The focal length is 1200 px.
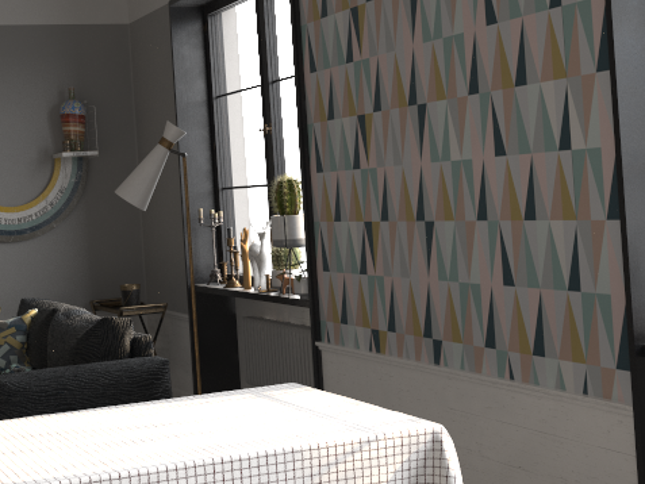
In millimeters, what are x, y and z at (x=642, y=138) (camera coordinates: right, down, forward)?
(1021, -335, 3950)

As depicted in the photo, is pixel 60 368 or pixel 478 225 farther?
pixel 60 368

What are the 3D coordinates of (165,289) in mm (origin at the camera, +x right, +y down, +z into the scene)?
(-1068, 327, 8111)

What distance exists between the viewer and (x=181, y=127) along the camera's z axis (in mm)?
7568

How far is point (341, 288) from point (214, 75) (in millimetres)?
2352

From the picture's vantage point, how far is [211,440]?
2.83m

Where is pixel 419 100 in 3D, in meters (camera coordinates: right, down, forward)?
(0.40, -0.59, 5.02)

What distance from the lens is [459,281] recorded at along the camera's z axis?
16.0 ft

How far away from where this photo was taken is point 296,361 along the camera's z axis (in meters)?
6.75

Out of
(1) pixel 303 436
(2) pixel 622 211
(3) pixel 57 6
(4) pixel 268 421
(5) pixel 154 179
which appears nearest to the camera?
(1) pixel 303 436

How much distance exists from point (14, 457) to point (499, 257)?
238cm

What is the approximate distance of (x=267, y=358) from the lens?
7.10m

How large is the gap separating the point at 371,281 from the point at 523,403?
118cm

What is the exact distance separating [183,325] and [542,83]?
13.4 ft

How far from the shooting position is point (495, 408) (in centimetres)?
472

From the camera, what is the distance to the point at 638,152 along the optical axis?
3.95 meters

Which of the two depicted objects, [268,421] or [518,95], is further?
[518,95]

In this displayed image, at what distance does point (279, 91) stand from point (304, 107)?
2.98ft

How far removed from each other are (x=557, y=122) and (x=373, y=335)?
5.44 ft

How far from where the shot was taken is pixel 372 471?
2.80m

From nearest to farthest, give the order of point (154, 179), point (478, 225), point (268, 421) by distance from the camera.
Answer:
point (268, 421)
point (478, 225)
point (154, 179)

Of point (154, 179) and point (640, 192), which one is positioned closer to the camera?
point (640, 192)

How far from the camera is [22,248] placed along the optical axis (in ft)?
26.6
